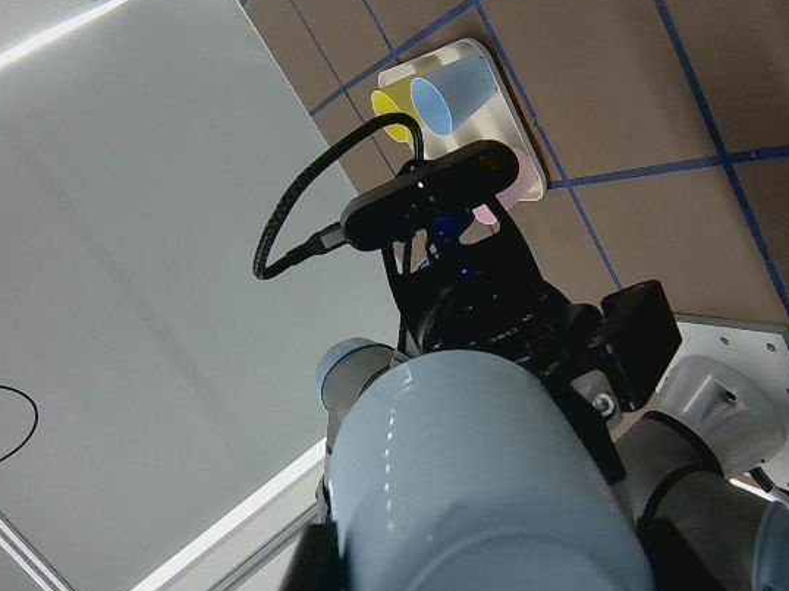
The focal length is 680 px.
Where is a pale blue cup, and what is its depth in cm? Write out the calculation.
Location: (450, 93)
Edge pixels: (441, 66), (467, 117)
Size in the image = √((467 − 441)² + (117 − 66)²) = 57 px
Real size ≈ 6.6 cm
Distance = focal length × real size / size in the image = 680 × 6.6 / 57 = 78.7 cm
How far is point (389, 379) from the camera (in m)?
0.199
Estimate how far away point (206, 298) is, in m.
2.004
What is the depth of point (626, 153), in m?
0.725
